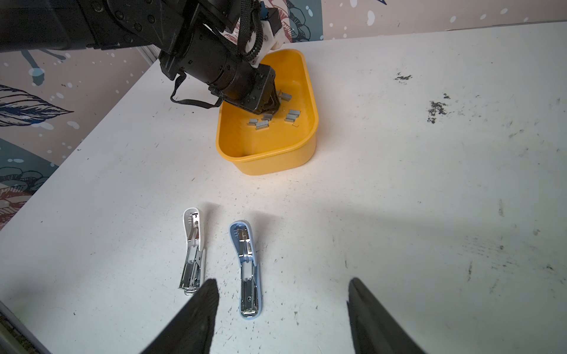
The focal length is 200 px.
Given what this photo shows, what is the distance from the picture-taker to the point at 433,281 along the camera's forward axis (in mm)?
217

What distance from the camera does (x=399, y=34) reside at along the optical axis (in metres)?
0.466

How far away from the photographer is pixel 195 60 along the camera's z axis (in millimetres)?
229

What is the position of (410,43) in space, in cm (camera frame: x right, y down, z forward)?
(26.7, -25.6, 41.7)

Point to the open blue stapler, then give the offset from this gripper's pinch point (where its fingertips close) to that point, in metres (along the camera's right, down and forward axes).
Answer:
[249,269], offset (-0.042, 0.064, 0.161)

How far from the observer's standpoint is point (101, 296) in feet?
1.000

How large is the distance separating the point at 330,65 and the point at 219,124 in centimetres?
28.3

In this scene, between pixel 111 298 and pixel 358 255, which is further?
pixel 111 298

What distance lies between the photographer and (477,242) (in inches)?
8.83

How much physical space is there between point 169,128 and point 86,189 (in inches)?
8.42

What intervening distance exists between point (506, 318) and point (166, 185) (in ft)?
1.622

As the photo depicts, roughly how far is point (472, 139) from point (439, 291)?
206mm

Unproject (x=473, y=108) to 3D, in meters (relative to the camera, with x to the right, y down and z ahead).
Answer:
(0.296, -0.095, 0.307)

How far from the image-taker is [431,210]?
0.827 ft

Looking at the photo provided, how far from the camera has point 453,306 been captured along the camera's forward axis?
0.203m

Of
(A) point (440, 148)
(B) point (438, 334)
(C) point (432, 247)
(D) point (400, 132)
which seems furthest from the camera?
(D) point (400, 132)

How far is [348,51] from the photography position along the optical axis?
0.455m

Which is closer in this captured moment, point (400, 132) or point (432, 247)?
point (432, 247)

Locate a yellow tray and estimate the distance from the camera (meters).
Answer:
[276,162], 0.303 meters
